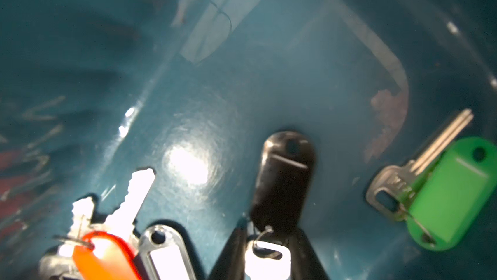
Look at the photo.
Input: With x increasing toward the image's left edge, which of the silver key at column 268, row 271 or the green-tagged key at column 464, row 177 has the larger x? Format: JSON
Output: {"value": "the silver key"}
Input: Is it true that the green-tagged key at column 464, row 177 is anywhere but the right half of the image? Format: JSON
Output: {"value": "no"}
